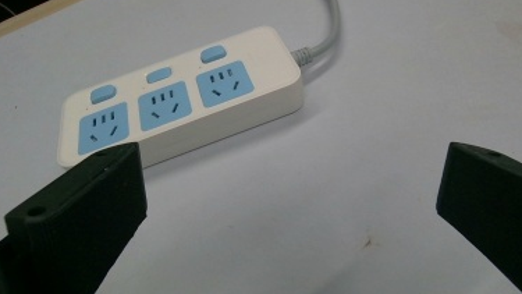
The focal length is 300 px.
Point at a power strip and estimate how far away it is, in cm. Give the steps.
Location: (224, 88)
Opposite edges: (58, 148), (295, 62)
Size in the image = √((295 − 58)² + (148 − 62)²) = 252 px
Actual size ≈ 16.3 cm
Distance from the camera = focal length × actual size / size in the image = 300 × 16.3 / 252 = 19.4 cm
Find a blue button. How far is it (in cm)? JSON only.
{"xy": [213, 53], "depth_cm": 21.6}
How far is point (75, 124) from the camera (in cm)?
20.3
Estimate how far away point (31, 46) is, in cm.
32.7
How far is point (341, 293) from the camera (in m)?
0.148
